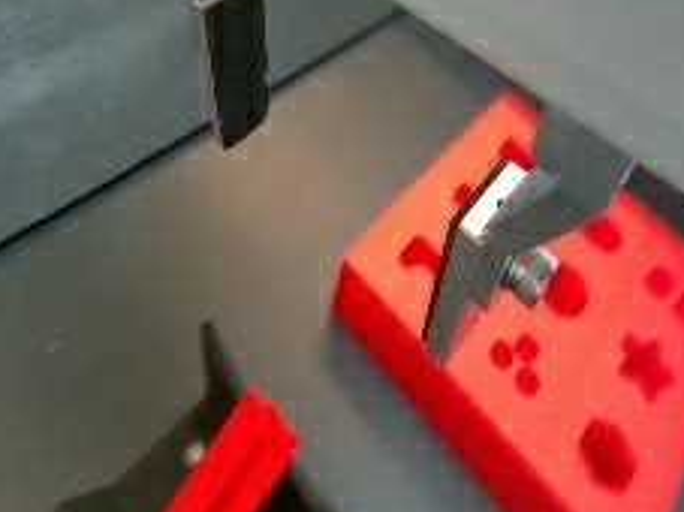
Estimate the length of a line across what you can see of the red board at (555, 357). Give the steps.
Physical size ≈ 23.9 cm
Opposite edges: (458, 455), (676, 238)
Size in pixels = √((676 − 458)² + (455 − 238)²) = 308 px
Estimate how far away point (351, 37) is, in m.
0.515
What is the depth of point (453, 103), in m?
0.499
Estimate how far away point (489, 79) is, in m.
0.528
